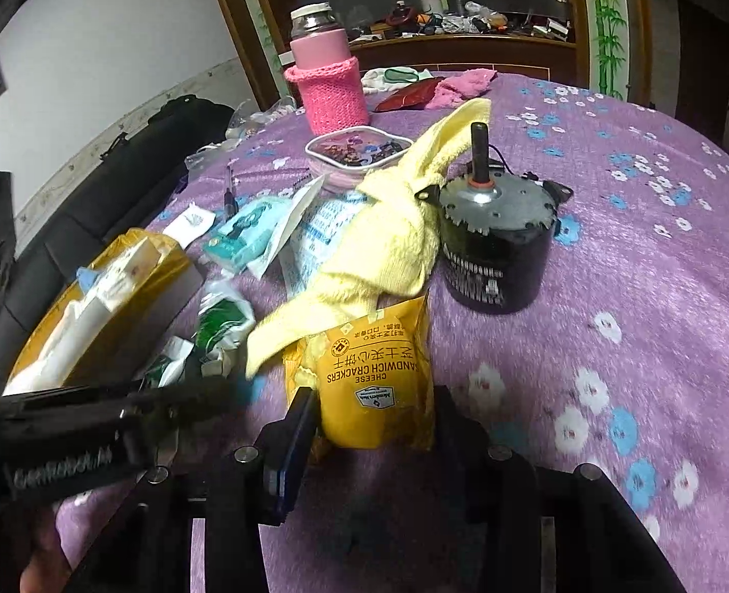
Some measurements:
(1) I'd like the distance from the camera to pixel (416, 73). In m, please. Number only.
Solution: 0.466
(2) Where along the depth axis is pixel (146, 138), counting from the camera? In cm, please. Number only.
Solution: 93.7
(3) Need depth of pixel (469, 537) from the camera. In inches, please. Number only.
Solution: 3.4
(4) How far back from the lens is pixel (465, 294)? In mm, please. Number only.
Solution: 153
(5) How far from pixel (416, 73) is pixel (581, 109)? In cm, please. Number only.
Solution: 29.6
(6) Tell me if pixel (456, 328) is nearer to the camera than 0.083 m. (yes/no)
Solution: no
